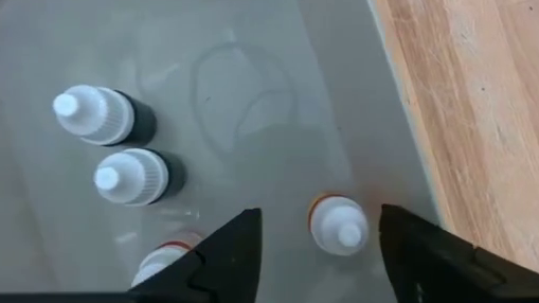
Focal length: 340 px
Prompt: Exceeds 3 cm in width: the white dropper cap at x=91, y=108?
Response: No

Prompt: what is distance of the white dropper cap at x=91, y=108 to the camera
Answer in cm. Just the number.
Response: 9.5

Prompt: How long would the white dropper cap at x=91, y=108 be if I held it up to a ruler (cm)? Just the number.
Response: 2.3

